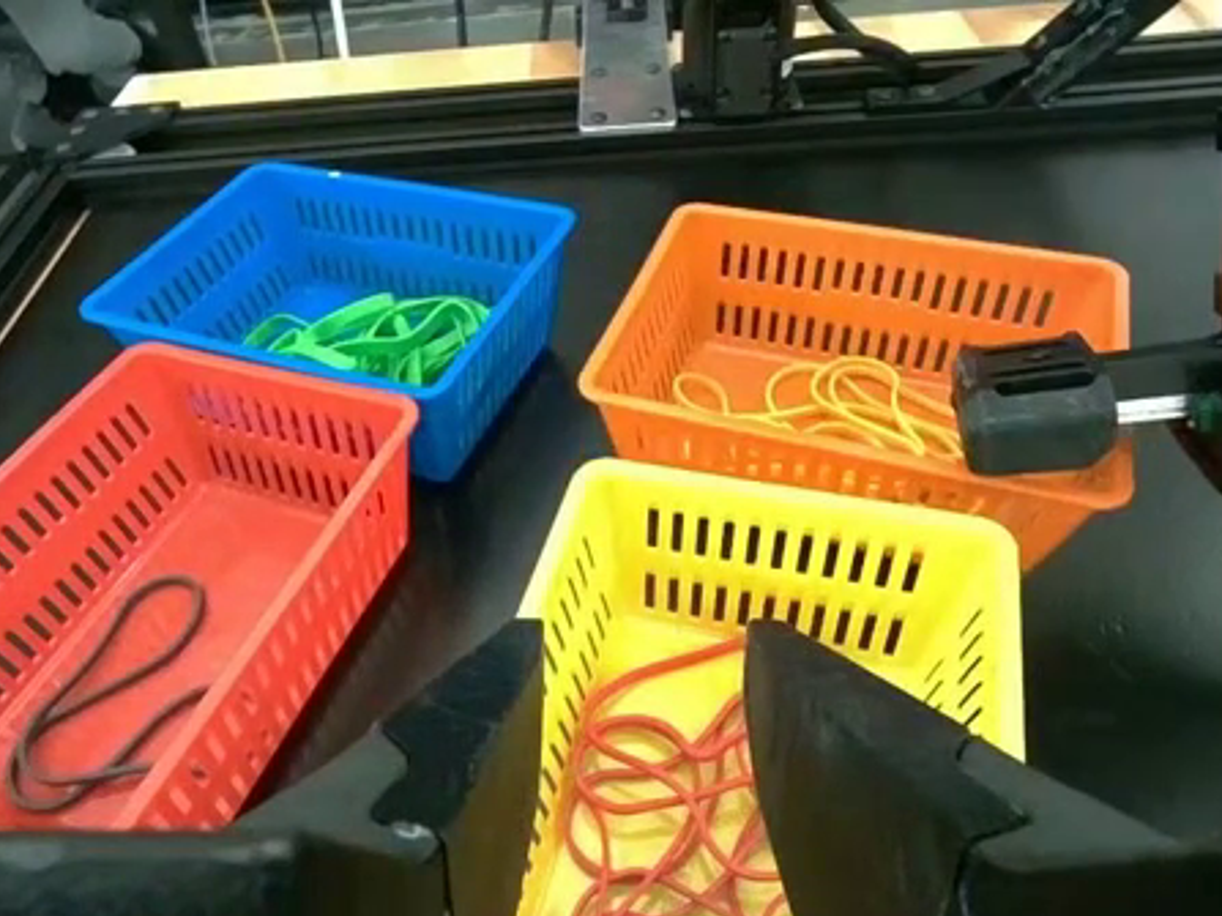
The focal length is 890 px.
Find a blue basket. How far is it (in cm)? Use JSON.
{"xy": [345, 288], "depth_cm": 39.7}
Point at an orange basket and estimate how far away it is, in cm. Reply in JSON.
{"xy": [865, 345], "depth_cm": 33.0}
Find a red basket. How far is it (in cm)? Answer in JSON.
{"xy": [72, 602], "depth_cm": 28.7}
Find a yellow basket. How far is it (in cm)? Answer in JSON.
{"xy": [837, 567], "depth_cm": 23.9}
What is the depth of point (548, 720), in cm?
22.4
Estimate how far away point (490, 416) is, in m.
0.328
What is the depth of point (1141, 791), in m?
0.229
